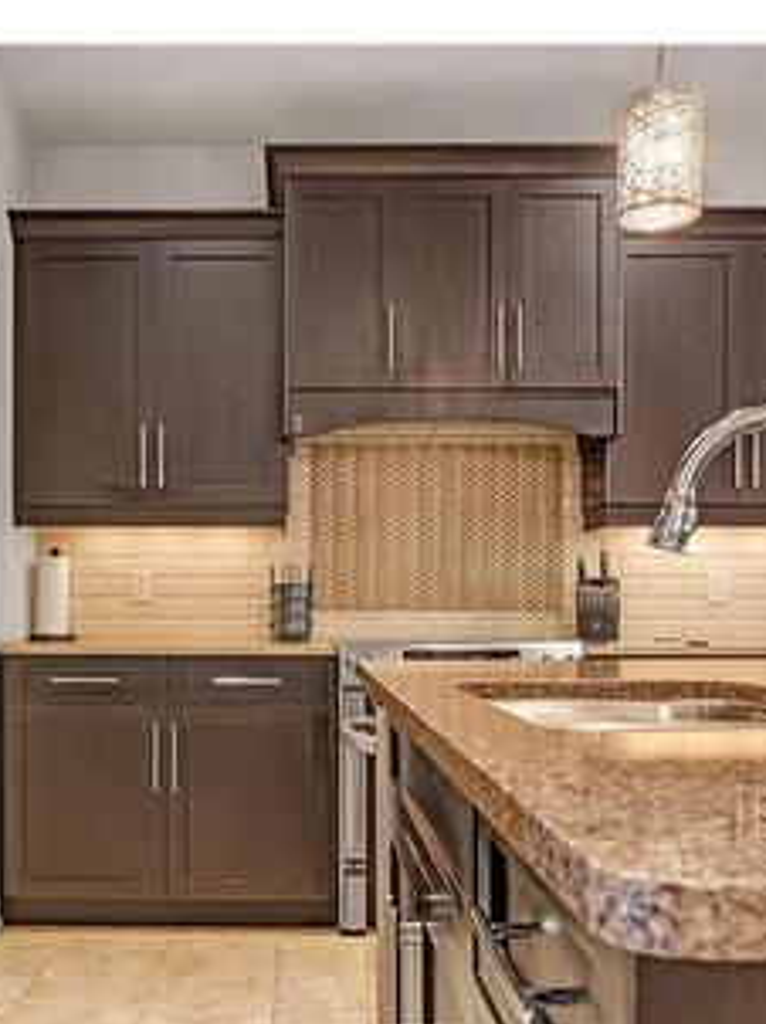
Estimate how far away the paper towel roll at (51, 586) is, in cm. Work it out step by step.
Endpoints: (52, 545), (51, 640)
True size ≈ 33.1 cm
Apparent size = √((52 - 51)² + (640 - 545)²) = 95 px
Focal length ≈ 1330 px
Distance from the camera = focal length · true size / apparent size = 1330 · 33.1 / 95 = 463.4 cm
